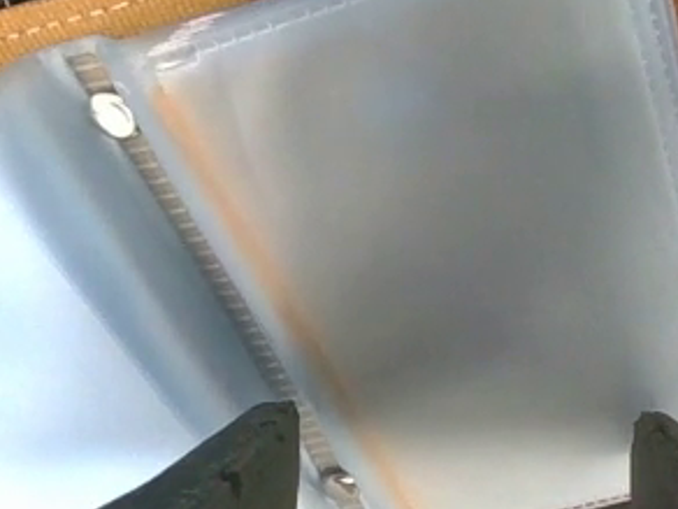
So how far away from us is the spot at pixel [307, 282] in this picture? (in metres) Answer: 0.133 metres
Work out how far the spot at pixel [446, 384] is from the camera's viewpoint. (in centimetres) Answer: 14.1 centimetres
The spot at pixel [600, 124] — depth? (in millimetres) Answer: 114 millimetres
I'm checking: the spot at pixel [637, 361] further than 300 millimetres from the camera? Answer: No
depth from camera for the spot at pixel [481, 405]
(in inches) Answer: 5.6 inches
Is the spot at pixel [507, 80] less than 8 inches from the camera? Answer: Yes
